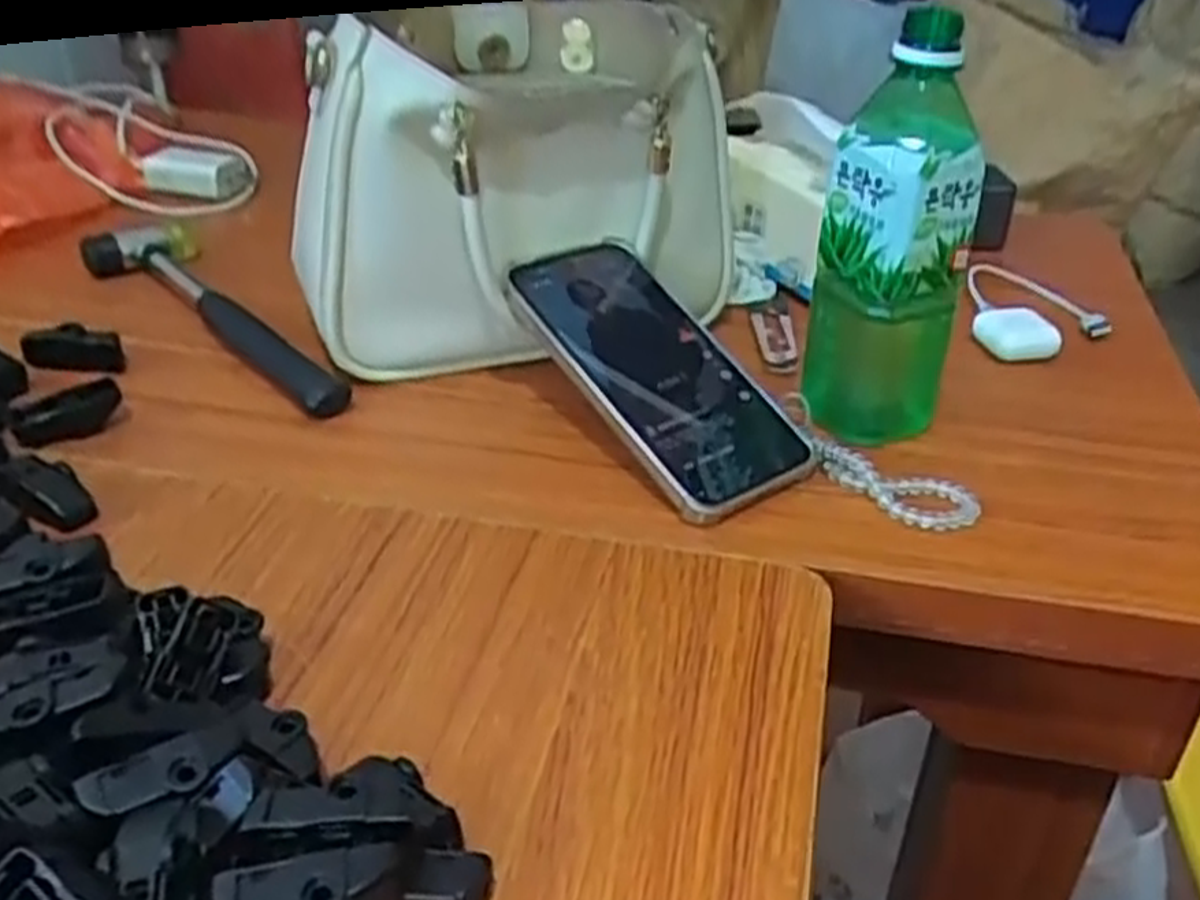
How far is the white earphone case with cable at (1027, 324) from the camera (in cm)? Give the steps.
Edges: (969, 267), (1110, 334)
Real size across the view ≈ 10.1 cm
Size in pixels = √((1110 − 969)² + (334 − 267)²) = 156 px
Focal length ≈ 1080 px
Depth = focal length × real size / size in pixels = 1080 × 10.1 / 156 = 69.9 cm
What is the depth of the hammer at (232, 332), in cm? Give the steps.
Edges: (90, 235), (351, 402)
Real size across the view ≈ 17.4 cm
Size in pixels = √((351 − 90)² + (402 − 235)²) = 310 px
Depth = focal length × real size / size in pixels = 1080 × 17.4 / 310 = 60.6 cm
